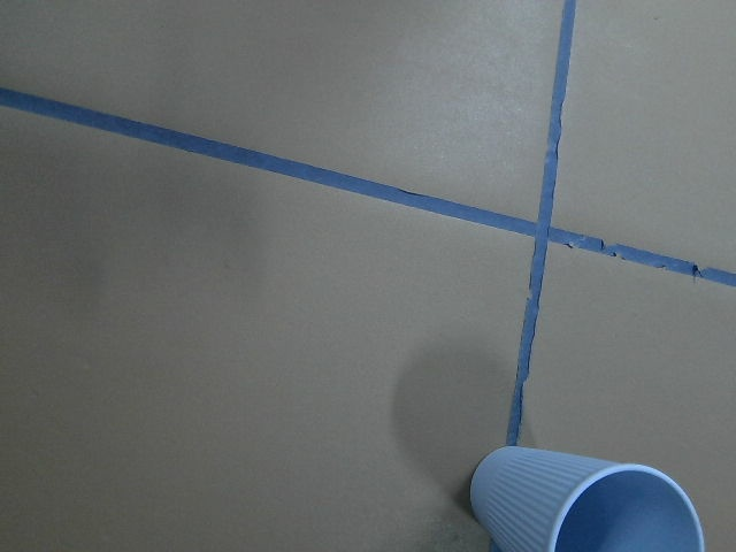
How far is the spot at pixel (470, 487) located from the spot at pixel (284, 481)? Use m.

0.118 m.

Going by depth from the camera, is the spot at pixel (731, 526) the nearer one relative to the spot at pixel (380, 442)?

No.

How much depth separates the spot at pixel (205, 489) from the spot at pixel (469, 278)? Use m.

0.050 m.

Say how far the spot at pixel (380, 442) is from the spot at pixel (469, 278). Use m.

0.119 m.

For this image, determine the depth of the spot at pixel (284, 481). Use m.

0.312 m.

How far is the spot at pixel (470, 487) from me, looking through this camera? Use m.

0.339 m.

